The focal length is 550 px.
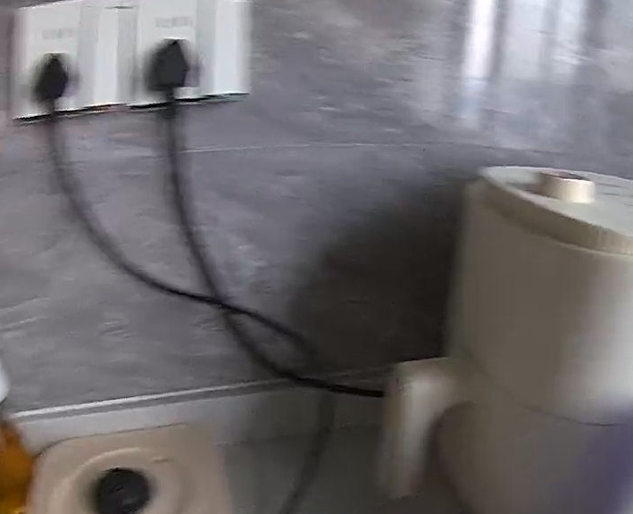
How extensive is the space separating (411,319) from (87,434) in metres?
0.321

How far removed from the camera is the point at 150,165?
0.412 m

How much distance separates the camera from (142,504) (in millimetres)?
376

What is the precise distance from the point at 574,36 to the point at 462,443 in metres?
0.374

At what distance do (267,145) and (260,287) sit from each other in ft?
0.393

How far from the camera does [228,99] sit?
15.95 inches

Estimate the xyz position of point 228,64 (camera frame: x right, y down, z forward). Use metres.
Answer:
(-0.070, -0.144, 0.391)

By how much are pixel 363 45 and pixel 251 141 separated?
0.372ft

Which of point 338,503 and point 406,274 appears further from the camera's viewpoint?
point 406,274

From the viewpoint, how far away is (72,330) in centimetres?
44.0

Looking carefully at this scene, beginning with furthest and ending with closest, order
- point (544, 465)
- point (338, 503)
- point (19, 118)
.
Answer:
point (338, 503), point (19, 118), point (544, 465)

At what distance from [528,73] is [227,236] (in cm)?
29.1

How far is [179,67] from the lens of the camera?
14.80 inches

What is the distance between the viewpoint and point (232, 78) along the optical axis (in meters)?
0.395

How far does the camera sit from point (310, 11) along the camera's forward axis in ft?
1.299

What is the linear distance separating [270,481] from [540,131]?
1.286 feet

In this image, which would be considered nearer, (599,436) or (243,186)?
(599,436)

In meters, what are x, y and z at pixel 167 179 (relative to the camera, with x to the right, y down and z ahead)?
(-0.117, -0.063, 0.419)

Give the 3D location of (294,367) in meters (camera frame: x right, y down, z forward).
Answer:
(-0.021, 0.099, 0.495)

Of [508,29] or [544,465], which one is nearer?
[544,465]

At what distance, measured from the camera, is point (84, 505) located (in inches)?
14.75

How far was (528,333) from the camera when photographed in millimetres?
310

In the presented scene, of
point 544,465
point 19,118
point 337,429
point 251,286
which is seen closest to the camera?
point 544,465
